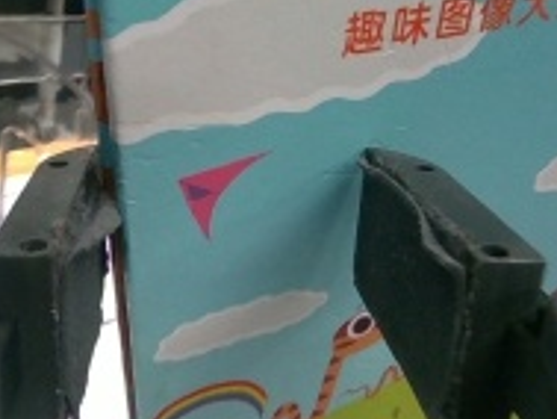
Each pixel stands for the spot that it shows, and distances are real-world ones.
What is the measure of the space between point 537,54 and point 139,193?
82 mm

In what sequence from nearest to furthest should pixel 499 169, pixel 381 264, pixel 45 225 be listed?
pixel 45 225, pixel 381 264, pixel 499 169

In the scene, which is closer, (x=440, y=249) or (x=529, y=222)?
(x=440, y=249)

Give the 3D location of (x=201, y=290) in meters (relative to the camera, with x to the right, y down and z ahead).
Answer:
(-0.014, 0.014, 0.112)

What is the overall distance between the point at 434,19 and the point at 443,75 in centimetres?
1.3

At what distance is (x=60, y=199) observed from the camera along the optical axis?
82 millimetres

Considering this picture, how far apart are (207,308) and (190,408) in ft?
0.092

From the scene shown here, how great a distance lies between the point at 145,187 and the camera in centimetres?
9.2

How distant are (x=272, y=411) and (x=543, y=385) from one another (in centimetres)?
8.9

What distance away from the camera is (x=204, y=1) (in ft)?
0.275

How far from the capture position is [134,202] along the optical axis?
0.093 m

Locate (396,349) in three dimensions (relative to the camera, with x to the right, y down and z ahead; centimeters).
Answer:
(1.6, 2.0, 9.6)

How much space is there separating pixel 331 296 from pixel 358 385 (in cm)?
4.0

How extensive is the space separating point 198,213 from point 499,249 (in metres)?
0.043

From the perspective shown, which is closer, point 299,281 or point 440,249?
point 440,249

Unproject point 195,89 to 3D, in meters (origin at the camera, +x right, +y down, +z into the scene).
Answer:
(-0.012, -0.017, 0.089)

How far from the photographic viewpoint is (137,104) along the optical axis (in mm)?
86

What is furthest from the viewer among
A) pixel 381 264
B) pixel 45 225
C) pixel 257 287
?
pixel 257 287

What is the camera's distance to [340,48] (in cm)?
9.8

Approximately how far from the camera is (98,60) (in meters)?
0.082

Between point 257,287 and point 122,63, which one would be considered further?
point 257,287

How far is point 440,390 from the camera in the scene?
0.271 ft

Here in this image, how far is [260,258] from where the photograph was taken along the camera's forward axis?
117 millimetres
